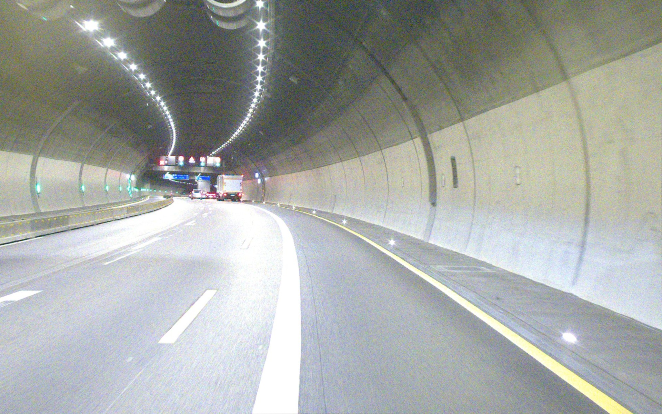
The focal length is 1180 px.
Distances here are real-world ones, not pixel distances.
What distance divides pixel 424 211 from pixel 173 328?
83.6ft

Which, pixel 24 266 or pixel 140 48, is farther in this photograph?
pixel 140 48

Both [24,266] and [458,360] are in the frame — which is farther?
[24,266]

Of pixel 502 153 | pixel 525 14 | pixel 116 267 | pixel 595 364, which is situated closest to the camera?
pixel 595 364

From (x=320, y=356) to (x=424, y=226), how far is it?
26378mm

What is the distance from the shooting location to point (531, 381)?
30.3ft

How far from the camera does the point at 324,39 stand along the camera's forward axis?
40.0 meters

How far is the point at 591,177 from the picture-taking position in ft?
55.0

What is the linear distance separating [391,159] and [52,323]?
35.4 m

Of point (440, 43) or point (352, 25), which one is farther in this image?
point (352, 25)

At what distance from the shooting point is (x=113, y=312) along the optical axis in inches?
556

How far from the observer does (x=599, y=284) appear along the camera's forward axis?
15.6 meters

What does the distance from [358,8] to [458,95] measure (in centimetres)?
467

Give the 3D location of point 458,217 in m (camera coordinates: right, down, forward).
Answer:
(3.28, 0.37, 29.90)

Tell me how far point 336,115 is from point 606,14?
46.1 m

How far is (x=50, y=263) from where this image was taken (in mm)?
23070

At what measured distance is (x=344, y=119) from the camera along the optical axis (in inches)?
2265

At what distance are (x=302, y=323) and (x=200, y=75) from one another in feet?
196

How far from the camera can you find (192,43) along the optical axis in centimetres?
5582

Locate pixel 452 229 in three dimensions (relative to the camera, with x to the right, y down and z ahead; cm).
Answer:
(320, 68, 3059)

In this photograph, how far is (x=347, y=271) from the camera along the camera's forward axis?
20.7 metres

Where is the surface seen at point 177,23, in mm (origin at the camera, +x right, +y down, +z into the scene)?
(-6215, -7326, 48513)

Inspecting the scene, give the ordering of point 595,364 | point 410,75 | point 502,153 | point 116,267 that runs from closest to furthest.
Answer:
point 595,364
point 116,267
point 502,153
point 410,75
